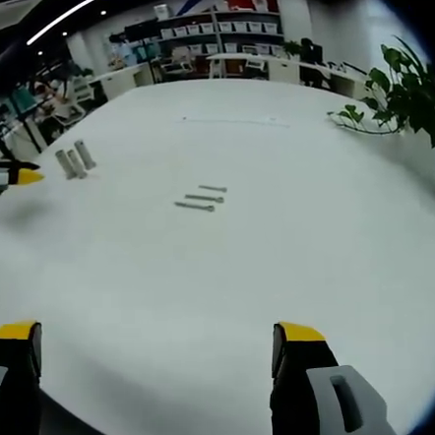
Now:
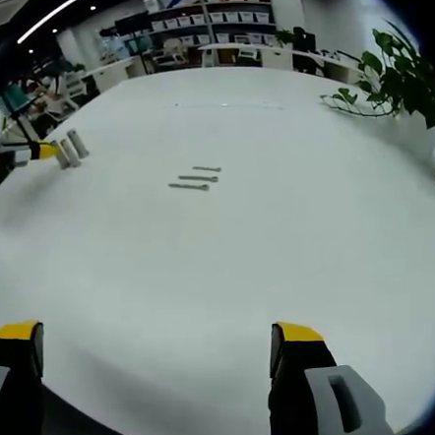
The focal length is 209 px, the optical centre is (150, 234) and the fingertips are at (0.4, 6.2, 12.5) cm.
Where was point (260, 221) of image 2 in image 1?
[263, 243]
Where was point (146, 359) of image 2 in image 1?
[146, 368]
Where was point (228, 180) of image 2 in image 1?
[234, 198]
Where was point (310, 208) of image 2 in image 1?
[312, 230]
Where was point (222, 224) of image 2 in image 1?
[226, 245]
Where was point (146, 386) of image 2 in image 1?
[144, 393]
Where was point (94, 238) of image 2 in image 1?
[99, 253]
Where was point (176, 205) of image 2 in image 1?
[181, 223]
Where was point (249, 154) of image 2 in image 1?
[255, 173]
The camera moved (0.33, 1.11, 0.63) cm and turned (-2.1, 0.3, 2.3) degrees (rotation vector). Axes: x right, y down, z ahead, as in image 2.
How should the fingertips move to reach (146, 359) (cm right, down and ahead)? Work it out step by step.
Same point in image 1: (146, 368)
Lens distortion: too large to triangulate
Estimated depth ≈ 15.1 cm
Right of the camera ≈ -0.4 cm
Down from the camera ≈ 10.4 cm
Offset = (right, down, depth) − fingertips = (-0.4, 10.4, 15.1) − (0.4, 6.2, 12.5) = (-0.8, 4.2, 2.6) cm
Would closing now pinch that exact spot? no
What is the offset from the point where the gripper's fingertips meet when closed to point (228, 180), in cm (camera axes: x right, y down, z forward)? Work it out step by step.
Same point in image 1: (234, 198)
Lens distortion: small
Without the rotation = (234, 198) rotated by (2.1, -0.3, -2.3) degrees = (232, 187)
Parallax in y = 187 − 180 = 7 px, too small to triangulate
Estimated depth ≈ 24.4 cm
Right of the camera ≈ 9.8 cm
Down from the camera ≈ -6.7 cm
Offset = (right, down, depth) − fingertips = (9.8, -6.7, 24.4) − (0.4, 6.2, 12.5) = (9.4, -12.9, 11.9) cm
Would closing now pinch that exact spot? no
